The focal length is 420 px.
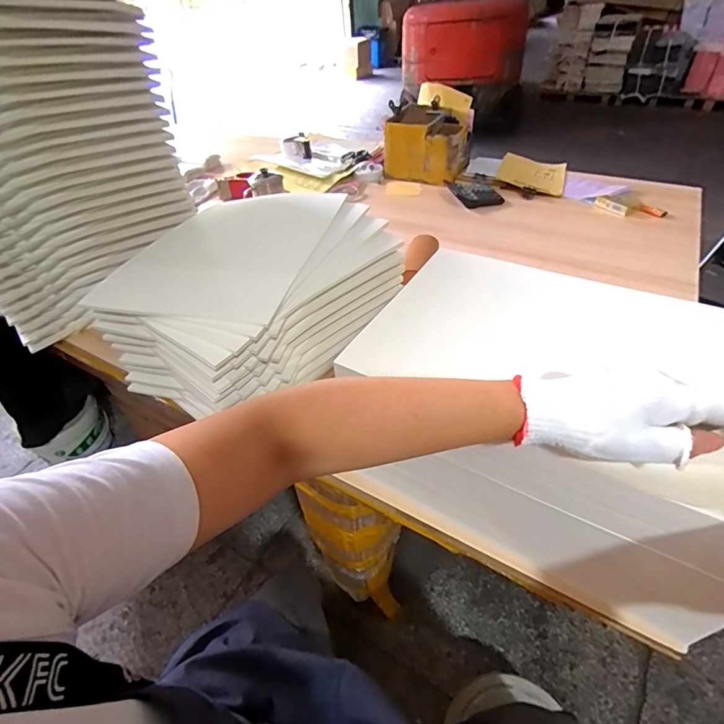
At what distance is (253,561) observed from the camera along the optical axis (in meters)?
1.308

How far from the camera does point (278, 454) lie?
318 mm

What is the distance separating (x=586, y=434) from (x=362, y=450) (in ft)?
0.524

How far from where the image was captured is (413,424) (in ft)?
1.050

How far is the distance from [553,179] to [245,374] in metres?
1.144

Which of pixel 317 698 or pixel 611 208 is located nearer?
pixel 317 698

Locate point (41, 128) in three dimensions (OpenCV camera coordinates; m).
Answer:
(-0.491, -0.358, 0.638)

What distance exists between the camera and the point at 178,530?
0.260 m

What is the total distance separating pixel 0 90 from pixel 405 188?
92.0cm

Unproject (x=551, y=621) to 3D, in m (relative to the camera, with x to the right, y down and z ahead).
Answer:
(0.514, 0.702, 1.164)

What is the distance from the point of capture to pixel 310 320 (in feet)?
1.910

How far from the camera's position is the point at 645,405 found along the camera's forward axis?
28.3 cm

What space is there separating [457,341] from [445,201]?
779 millimetres

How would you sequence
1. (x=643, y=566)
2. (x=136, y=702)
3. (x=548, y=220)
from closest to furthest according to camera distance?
(x=136, y=702)
(x=643, y=566)
(x=548, y=220)

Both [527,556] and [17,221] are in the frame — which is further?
[17,221]

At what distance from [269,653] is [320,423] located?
0.457m

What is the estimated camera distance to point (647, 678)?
1.069 m

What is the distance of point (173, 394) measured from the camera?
2.100 feet

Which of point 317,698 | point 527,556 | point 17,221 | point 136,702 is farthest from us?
point 17,221

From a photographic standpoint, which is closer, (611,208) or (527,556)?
(527,556)

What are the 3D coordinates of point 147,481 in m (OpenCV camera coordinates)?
(-0.128, 0.071, 0.252)

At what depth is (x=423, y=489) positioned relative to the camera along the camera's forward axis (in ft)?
1.672

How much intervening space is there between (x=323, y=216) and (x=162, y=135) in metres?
0.378
